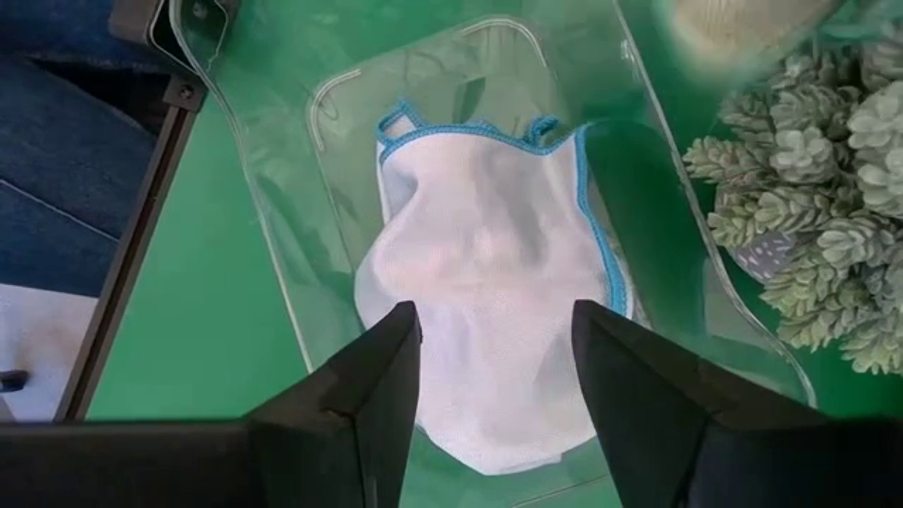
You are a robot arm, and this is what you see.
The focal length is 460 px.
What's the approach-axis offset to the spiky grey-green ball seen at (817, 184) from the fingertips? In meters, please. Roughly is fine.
0.06
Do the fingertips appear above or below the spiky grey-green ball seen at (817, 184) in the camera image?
below
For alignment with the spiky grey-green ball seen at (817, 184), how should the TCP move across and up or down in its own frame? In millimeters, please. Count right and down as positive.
+118, -23
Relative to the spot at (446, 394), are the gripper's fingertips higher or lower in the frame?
higher
